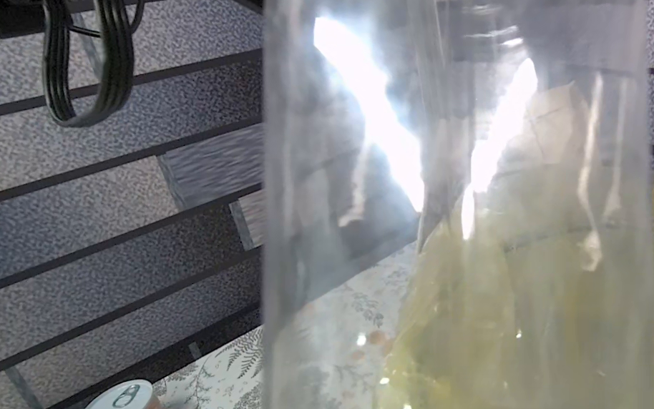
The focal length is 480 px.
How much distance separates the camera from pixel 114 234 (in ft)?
2.426

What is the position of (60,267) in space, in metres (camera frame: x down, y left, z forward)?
(0.076, 0.322, 0.721)

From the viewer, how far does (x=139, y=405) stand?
2.049 ft

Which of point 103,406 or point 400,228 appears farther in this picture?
point 103,406

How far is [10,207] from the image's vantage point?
0.684 metres

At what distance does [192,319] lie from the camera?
81.9cm

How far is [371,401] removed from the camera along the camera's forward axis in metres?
0.058

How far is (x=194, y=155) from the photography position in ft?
2.485

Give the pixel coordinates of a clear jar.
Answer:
(456, 127)

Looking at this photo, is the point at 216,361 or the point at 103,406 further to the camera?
the point at 216,361

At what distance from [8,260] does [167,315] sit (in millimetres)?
196

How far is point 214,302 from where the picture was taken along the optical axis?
82.8 centimetres

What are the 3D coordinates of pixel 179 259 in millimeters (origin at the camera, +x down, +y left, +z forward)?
(77, 202, 786)

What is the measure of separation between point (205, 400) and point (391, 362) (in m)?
0.692

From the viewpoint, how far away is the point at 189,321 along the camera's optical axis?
0.817m

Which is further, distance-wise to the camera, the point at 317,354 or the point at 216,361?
the point at 216,361

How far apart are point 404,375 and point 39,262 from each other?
74.2cm

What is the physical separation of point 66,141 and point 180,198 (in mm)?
143
